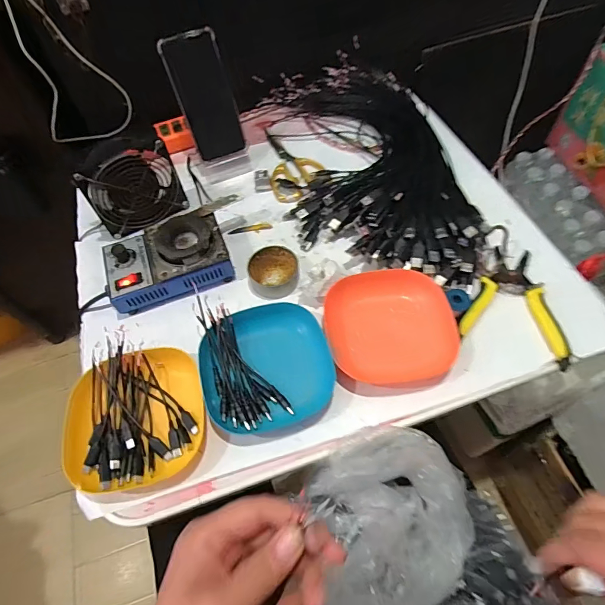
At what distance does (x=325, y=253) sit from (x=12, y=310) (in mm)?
874

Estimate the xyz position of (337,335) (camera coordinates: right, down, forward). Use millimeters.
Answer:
(40, 39, 463)

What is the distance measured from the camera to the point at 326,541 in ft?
0.769

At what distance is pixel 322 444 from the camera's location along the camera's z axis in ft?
1.331

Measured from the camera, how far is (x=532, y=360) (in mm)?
433

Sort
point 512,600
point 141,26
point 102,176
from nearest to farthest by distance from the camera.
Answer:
point 512,600 → point 102,176 → point 141,26

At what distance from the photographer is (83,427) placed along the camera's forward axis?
1.329 ft

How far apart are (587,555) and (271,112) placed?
0.713m

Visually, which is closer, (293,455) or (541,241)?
(293,455)

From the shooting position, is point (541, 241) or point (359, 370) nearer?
point (359, 370)

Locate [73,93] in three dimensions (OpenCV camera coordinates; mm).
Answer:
(-336, -307, 588)

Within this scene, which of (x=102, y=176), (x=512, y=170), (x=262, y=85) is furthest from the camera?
(x=512, y=170)

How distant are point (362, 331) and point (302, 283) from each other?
0.088 m

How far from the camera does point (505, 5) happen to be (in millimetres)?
714

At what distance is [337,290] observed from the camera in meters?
0.477

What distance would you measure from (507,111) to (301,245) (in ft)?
2.062

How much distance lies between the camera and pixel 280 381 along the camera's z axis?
436 mm

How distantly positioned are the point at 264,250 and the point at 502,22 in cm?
63.8

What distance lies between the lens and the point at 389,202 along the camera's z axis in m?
0.532

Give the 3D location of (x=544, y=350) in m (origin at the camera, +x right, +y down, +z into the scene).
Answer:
(0.264, 0.053, 0.437)

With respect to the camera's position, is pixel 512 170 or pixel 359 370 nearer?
pixel 359 370

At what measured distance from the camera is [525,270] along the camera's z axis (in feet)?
1.634

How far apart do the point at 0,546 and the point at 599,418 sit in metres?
1.102
